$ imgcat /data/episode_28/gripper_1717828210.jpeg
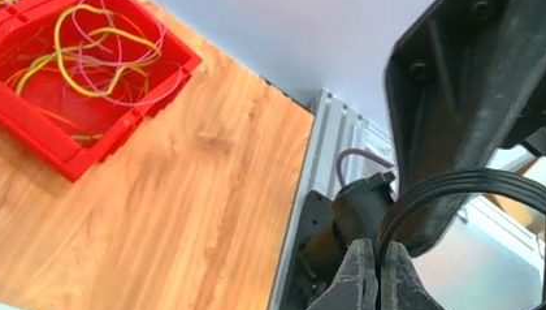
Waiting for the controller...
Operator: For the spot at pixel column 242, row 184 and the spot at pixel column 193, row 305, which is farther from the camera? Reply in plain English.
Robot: The spot at pixel column 242, row 184 sits farther back.
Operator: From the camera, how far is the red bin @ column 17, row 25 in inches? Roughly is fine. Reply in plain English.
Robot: About 20 in.
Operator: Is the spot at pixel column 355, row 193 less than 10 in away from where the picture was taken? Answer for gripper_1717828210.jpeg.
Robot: Nope
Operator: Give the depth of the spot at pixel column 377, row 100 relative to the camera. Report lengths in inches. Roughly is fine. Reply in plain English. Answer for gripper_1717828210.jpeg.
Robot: That's 34 in.
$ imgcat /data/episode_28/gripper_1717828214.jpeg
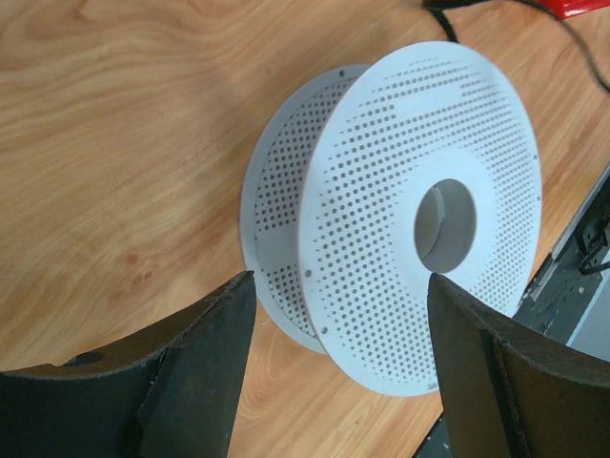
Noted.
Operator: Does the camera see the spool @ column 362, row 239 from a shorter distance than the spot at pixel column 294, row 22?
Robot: Yep
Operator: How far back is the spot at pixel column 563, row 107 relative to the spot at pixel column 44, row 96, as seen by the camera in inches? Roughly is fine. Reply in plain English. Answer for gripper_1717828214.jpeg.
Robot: About 8 in further away.
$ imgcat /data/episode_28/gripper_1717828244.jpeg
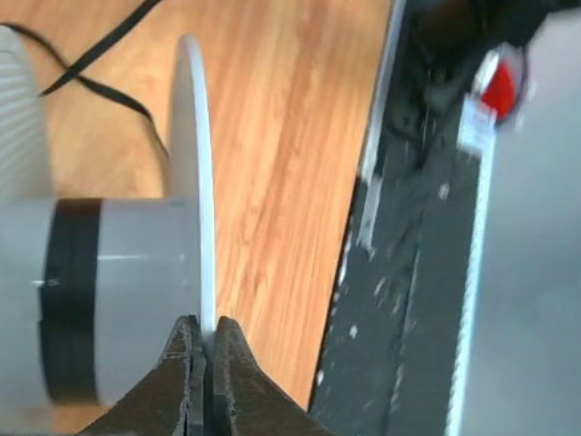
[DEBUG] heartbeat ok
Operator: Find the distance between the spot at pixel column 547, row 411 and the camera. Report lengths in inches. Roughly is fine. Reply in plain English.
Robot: About 20 in.
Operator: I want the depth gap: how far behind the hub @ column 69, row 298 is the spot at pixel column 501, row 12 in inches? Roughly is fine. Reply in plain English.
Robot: Approximately 10 in.
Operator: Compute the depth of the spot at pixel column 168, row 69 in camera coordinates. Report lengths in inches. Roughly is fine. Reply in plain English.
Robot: About 15 in.
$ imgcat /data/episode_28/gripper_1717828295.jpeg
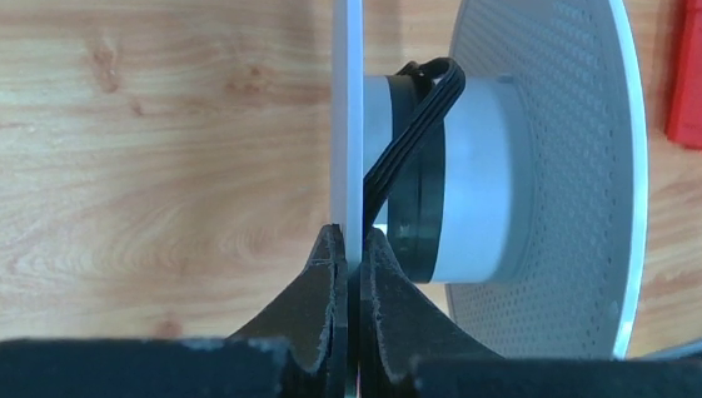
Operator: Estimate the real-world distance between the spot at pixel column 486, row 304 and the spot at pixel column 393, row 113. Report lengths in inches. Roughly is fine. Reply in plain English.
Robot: They're about 3 in apart.
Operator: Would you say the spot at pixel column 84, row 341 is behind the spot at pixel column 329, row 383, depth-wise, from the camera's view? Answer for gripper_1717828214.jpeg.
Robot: Nope
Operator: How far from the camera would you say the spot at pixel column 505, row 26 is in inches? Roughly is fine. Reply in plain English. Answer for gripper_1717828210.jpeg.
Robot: The spot at pixel column 505, row 26 sits about 6 in away.
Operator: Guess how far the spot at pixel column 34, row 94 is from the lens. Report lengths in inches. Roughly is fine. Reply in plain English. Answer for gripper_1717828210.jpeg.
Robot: 22 in, roughly.
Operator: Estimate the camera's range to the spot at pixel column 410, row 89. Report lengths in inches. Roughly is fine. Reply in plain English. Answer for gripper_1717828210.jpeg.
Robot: Somewhere near 7 in.
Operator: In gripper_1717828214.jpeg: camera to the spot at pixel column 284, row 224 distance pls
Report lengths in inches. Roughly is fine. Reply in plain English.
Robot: About 10 in.
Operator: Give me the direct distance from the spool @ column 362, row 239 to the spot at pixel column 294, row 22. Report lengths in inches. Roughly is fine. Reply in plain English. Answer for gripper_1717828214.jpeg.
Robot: I get 5 in.
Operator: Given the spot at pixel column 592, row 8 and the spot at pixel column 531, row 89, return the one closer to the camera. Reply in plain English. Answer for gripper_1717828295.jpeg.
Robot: The spot at pixel column 592, row 8 is in front.
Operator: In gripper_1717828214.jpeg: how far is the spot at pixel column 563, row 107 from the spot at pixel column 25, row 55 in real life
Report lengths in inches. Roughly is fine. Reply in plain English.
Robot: It's about 17 in.
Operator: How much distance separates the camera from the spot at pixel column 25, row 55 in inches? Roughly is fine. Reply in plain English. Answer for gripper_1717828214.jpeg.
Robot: I'd say 7 in.
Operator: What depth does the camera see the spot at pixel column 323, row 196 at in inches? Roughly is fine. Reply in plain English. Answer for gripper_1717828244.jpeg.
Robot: Around 17 in.
